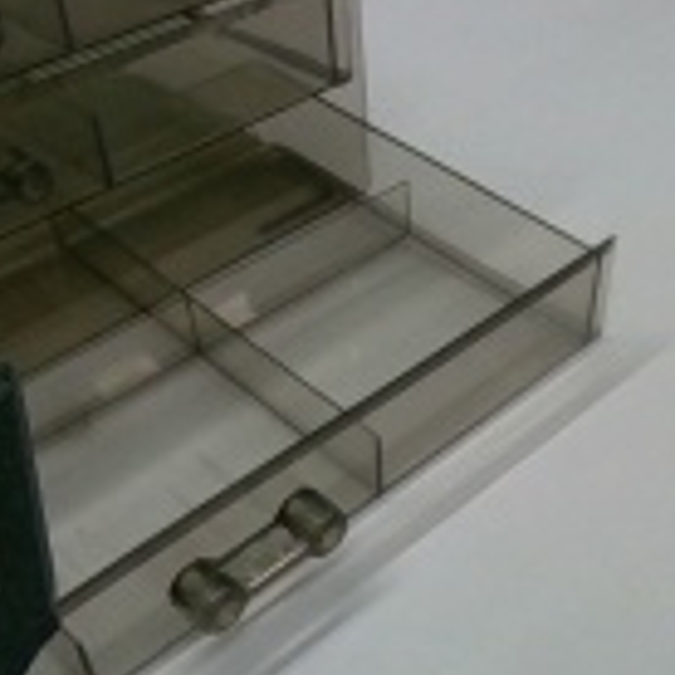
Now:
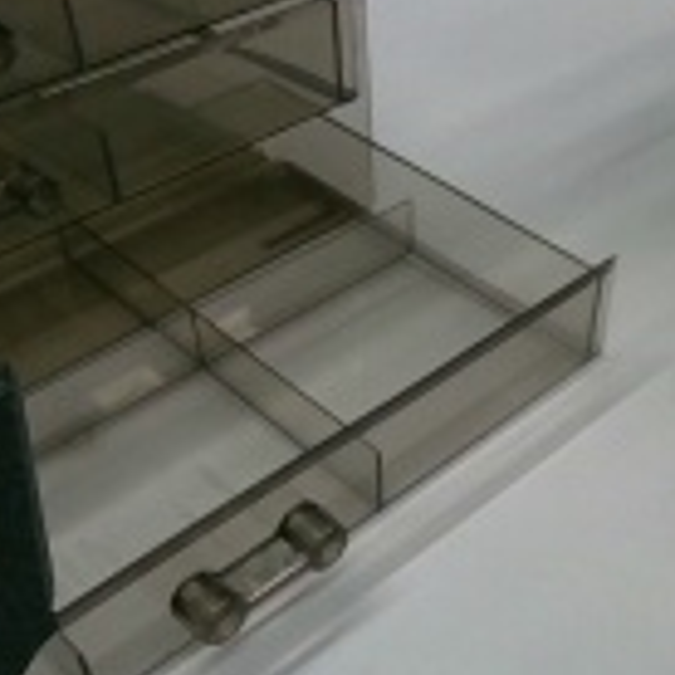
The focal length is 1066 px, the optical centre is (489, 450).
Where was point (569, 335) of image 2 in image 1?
[569, 316]
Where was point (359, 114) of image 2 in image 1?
[353, 95]
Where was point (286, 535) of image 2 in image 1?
[285, 521]
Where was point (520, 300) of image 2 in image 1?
[519, 282]
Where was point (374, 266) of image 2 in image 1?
[369, 250]
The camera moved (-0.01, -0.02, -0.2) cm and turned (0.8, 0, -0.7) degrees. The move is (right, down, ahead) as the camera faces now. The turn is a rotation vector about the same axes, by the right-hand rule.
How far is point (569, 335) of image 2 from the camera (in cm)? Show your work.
Match in image 1: (569, 316)
Lens distortion: small
With the camera's turn undone = (569, 316) rotated by (-0.8, 0, 0.7) degrees = (570, 332)
Parallax in y = 332 − 335 = -3 px, too small to triangulate
Depth ≈ 26.1 cm
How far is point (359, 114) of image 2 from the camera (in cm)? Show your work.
Match in image 1: (353, 95)
Lens distortion: small
With the camera's turn undone = (353, 95) rotated by (-0.8, 0, 0.7) degrees = (358, 110)
Parallax in y = 110 − 114 = -4 px, too small to triangulate
Depth ≈ 30.5 cm
